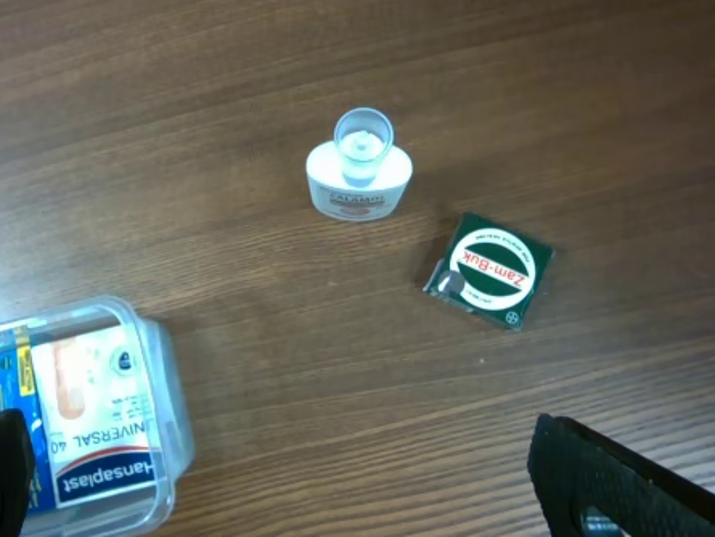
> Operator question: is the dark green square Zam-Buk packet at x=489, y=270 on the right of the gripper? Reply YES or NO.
YES.
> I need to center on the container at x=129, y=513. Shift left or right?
Going by the photo, left.
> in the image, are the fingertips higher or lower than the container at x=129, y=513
The fingertips are higher in the image.
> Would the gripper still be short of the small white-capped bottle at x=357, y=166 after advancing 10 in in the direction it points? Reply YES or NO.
NO.
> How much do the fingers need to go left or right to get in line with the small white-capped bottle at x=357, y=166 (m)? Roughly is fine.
Around 0.03 m to the right.
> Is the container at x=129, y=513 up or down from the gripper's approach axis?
In the gripper's own frame, the vertical direction toward the container at x=129, y=513 is down.
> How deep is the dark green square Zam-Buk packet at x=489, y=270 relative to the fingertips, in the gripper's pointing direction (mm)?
246 mm.
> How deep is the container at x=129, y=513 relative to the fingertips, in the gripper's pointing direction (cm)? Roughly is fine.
Something like 18 cm.
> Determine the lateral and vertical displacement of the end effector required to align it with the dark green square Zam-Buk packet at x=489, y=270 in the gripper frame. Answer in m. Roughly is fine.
It's 0.13 m to the right and 0.09 m down in the gripper's frame.
